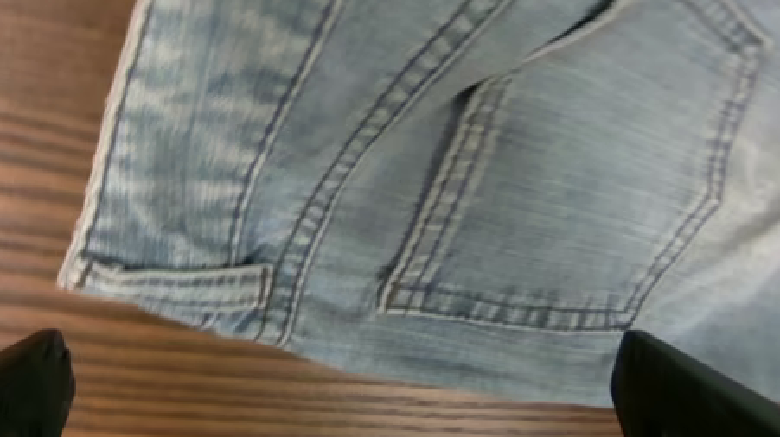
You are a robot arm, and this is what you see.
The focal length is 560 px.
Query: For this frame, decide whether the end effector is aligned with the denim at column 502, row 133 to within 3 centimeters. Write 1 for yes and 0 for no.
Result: 0
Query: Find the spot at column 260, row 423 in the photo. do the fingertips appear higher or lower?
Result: Higher
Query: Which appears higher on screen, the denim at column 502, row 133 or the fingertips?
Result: The denim at column 502, row 133
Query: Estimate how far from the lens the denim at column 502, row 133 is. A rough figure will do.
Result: Approx. 17 centimeters
